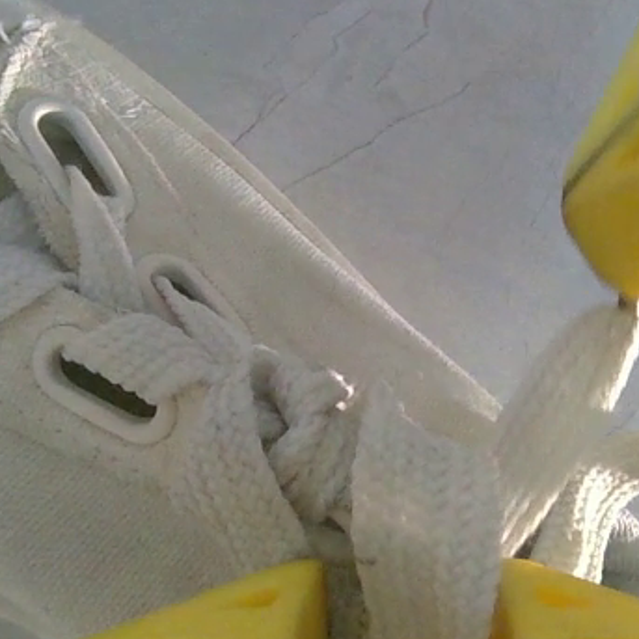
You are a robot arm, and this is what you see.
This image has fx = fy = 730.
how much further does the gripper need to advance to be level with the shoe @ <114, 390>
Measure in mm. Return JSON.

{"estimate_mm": 25}

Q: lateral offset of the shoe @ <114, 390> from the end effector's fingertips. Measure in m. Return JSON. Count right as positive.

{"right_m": -0.04}

